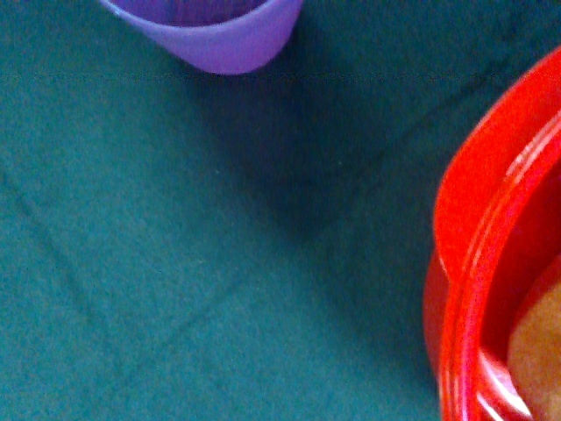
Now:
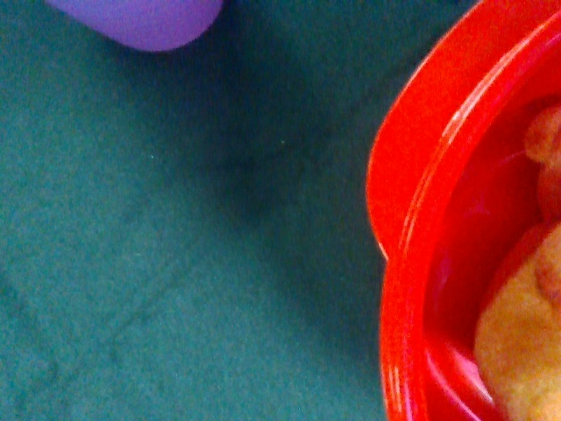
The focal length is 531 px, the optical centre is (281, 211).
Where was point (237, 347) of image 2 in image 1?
[289, 352]
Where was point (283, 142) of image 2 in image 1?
[340, 163]
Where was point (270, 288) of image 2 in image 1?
[322, 298]
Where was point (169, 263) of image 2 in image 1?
[229, 271]
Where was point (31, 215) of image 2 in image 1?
[103, 221]
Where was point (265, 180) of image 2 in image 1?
[321, 197]
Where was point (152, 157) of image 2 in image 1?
[217, 172]
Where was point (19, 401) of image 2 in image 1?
[85, 393]
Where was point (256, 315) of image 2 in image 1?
[308, 322]
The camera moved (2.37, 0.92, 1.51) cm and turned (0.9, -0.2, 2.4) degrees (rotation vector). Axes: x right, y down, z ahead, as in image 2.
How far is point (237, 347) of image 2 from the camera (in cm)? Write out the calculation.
Same point in image 1: (289, 352)
Lens distortion: small
With the camera's turn undone = (289, 352) rotated by (-0.9, 0.2, -2.4) degrees = (297, 360)
Disparity in x = 297 − 237 = 60 px
Pixels from centre = 297 − 281 = 16 px
Depth = (focal length × move right − pixels from centre × move ahead) / disparity = (531 × 2.37 − 16 × 1.51) / 60 = (1258.47 − 24.16) / 60 = 1234.31 / 60 = 20.6 cm
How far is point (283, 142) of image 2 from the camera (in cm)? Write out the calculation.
Same point in image 1: (340, 163)
Lens distortion: small
With the camera's turn undone = (340, 163) rotated by (-0.9, 0.2, -2.4) degrees = (340, 169)
Disparity in x = 340 − 283 = 57 px
Pixels from centre = 340 − 281 = 59 px
Depth = (focal length × move right − pixels from centre × move ahead) / disparity = (531 × 2.37 − 59 × 1.51) / 57 = (1258.47 − 89.09) / 57 = 1169.38 / 57 = 20.5 cm
